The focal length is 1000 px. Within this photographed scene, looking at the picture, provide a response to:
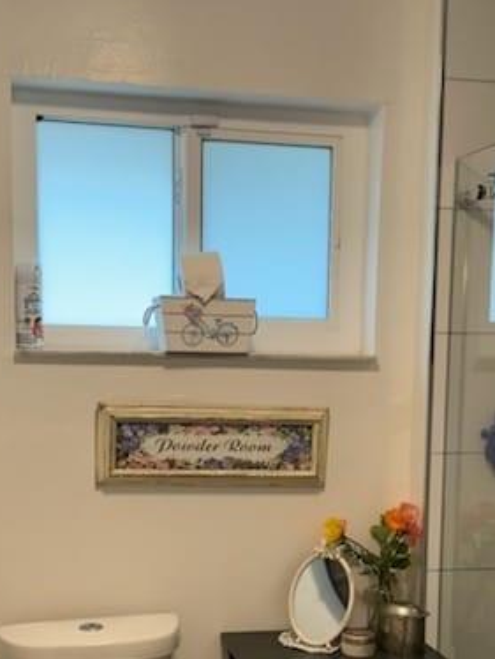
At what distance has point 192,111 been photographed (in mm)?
2458

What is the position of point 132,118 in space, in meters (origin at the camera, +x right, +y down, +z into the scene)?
(-0.27, -0.49, 2.44)

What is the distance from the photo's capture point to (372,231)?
2.49 metres

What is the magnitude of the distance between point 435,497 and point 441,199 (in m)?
0.71

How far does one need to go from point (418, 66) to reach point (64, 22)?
0.83 metres

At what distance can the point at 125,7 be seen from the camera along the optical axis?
2.33m

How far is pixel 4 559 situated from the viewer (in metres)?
2.24

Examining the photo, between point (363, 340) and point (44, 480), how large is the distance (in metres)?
0.85

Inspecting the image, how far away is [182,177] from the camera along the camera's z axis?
2449mm

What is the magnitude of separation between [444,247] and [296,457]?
610 mm

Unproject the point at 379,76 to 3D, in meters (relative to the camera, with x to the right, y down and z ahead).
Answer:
(0.31, -0.59, 2.46)

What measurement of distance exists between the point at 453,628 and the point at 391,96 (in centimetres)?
129

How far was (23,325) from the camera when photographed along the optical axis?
2288 millimetres

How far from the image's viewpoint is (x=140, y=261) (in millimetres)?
2450

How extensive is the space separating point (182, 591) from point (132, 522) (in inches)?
8.1

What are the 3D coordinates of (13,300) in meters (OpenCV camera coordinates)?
(-0.53, -0.06, 2.27)

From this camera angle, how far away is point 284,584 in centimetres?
239

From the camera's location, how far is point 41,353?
89.6 inches
